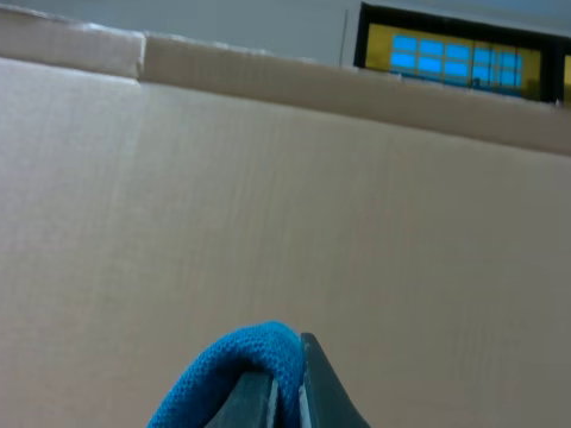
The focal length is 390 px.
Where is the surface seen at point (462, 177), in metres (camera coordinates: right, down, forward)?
(0.124, -0.025, 0.267)

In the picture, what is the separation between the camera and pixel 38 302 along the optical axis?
10.15 inches

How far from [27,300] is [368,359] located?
0.756 ft

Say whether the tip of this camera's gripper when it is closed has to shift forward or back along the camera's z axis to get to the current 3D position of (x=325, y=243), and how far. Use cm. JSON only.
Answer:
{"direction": "forward", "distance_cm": 16.7}

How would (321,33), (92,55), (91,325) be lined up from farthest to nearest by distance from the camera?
(321,33)
(92,55)
(91,325)

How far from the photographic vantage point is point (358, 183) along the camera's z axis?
0.266 meters

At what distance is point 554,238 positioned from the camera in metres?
0.263

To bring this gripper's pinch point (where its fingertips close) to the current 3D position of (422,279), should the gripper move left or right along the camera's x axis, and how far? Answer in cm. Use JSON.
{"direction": "right", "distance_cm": 9.3}

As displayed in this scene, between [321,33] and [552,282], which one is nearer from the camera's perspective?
[552,282]

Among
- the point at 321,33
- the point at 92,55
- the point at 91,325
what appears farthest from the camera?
the point at 321,33

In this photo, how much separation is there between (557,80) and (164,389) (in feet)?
7.632

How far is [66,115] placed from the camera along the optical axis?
273mm

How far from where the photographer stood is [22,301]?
25.8cm

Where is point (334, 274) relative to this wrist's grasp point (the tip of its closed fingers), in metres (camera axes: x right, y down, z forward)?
(0.032, 0.007, 0.165)

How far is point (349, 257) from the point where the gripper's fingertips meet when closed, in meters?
0.171

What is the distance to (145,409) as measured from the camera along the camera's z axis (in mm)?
251

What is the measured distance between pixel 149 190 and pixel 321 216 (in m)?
0.120

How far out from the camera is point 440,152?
268 millimetres

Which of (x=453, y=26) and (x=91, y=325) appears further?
(x=453, y=26)

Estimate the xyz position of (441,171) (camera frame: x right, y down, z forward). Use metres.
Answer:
(0.109, -0.030, 0.267)

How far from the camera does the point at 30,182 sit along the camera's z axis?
0.877 feet

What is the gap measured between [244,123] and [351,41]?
180.1cm

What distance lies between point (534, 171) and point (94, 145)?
31.0cm

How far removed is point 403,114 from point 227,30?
1.825 m

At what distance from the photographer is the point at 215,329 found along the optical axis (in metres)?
0.256

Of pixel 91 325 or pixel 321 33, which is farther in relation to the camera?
pixel 321 33

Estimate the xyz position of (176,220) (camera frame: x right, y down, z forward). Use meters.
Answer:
(-0.074, 0.004, 0.264)
